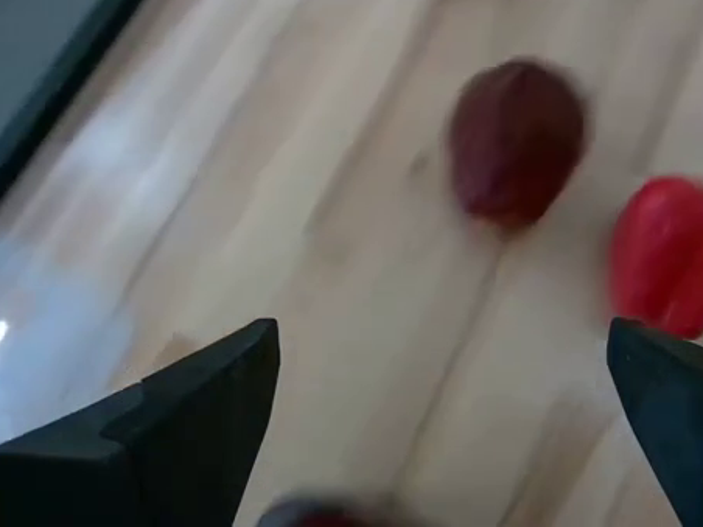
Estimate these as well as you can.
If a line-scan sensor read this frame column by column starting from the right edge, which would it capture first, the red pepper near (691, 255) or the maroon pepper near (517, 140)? The red pepper
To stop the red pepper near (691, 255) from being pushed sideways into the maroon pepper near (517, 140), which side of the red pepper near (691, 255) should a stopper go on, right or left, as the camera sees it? Left
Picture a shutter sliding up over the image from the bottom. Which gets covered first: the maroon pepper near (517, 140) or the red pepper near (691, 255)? The red pepper
